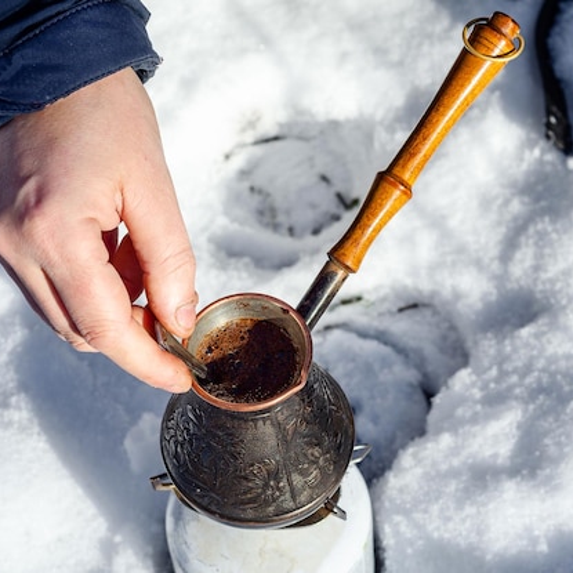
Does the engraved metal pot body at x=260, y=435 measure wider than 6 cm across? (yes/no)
Yes
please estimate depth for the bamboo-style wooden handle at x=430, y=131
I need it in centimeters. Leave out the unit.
54.5
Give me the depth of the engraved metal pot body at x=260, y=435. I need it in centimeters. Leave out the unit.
55.3
